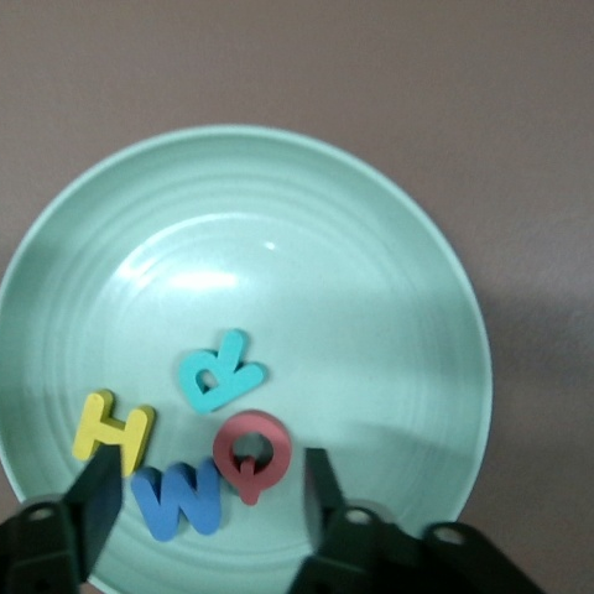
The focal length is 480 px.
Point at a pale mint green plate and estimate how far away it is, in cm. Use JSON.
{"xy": [204, 232], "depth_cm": 20.6}
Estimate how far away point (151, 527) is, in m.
0.208
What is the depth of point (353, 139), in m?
0.201
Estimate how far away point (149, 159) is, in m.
0.191
